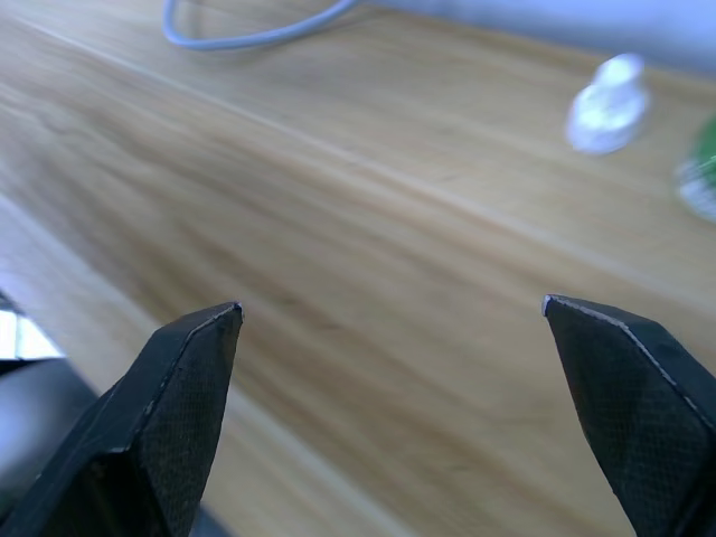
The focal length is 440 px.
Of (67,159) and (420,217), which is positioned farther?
(67,159)

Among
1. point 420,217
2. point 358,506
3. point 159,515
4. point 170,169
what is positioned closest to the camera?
point 159,515

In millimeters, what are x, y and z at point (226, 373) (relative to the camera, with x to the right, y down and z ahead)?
(-29, 23, 95)

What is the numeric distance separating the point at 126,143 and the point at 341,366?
0.224 m

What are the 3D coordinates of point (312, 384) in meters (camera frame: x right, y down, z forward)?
(-0.021, 0.053, 0.199)

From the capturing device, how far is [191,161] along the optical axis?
0.275 meters

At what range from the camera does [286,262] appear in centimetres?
23.1

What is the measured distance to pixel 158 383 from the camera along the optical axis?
65 millimetres

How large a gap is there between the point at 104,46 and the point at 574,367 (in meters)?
0.418

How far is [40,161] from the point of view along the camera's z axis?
0.319 m

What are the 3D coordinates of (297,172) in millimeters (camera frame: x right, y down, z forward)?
(-35, -54, 251)

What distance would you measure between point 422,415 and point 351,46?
0.226 meters

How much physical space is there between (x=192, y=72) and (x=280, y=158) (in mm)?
115

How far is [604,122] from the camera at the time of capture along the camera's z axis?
188 mm

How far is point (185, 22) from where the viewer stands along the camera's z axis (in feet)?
1.111

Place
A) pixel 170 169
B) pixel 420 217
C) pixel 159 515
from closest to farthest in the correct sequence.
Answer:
1. pixel 159 515
2. pixel 420 217
3. pixel 170 169

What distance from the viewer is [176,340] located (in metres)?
0.074

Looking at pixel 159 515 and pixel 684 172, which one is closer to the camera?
pixel 159 515

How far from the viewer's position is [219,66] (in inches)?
11.94

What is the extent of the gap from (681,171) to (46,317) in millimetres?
348

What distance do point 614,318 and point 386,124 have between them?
0.639 ft

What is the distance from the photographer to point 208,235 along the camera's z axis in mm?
250

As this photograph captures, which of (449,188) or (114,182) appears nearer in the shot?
(449,188)
